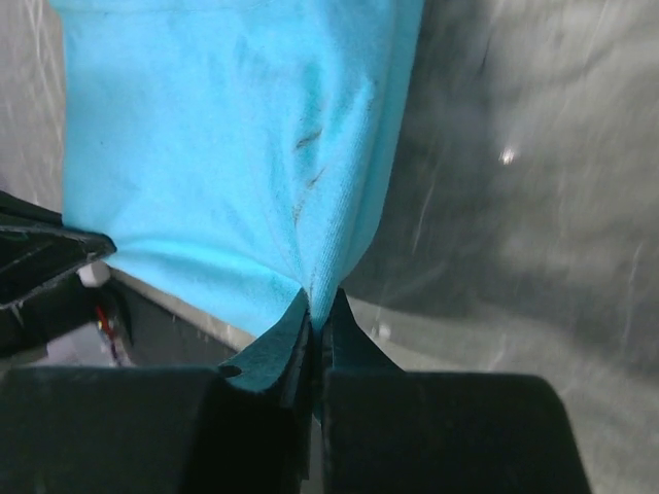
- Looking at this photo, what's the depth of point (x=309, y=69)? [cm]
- Roughly 14.7 centimeters.
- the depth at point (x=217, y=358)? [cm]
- Roughly 33.4 centimeters.
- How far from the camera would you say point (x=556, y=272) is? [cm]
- Roughly 13.1 centimeters.
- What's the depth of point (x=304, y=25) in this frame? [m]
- Roughly 0.145 meters.
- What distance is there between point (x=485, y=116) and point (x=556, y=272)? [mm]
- Roughly 55 millimeters.
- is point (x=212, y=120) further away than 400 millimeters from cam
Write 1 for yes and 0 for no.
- 0
